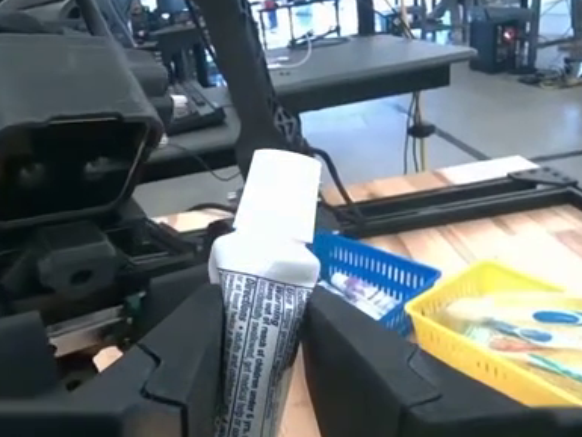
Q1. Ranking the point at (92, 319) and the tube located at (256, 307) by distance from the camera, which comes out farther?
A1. point at (92, 319)

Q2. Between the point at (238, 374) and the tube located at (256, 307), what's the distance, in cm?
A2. 1.4

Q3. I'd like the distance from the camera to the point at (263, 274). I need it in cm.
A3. 9.7

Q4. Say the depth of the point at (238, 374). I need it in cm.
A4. 9.8

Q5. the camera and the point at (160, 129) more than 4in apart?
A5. Yes.

